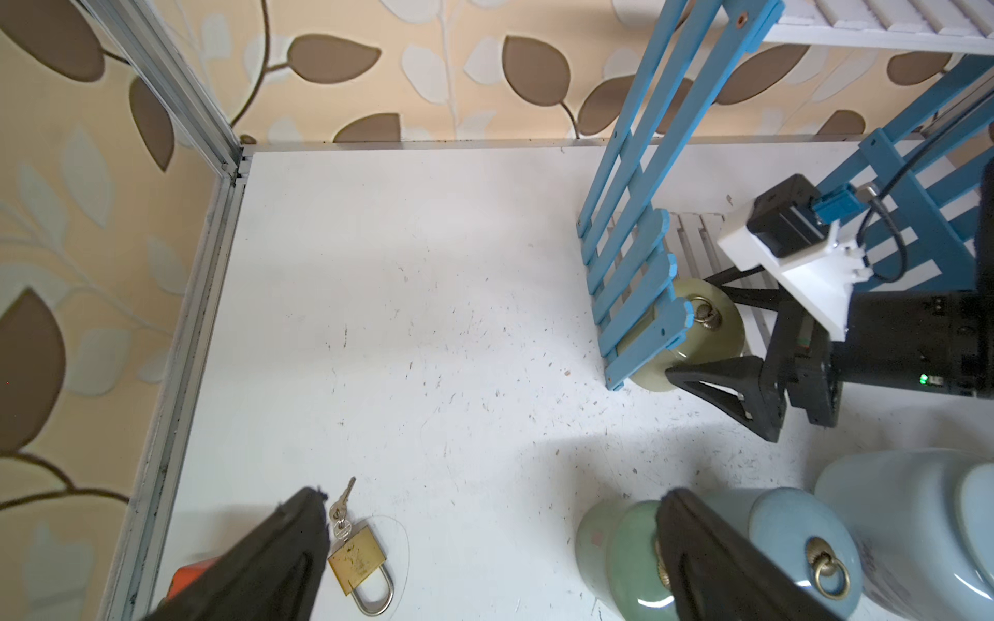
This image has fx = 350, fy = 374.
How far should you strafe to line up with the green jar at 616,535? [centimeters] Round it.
8 cm right
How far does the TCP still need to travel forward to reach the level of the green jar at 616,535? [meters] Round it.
0.09 m
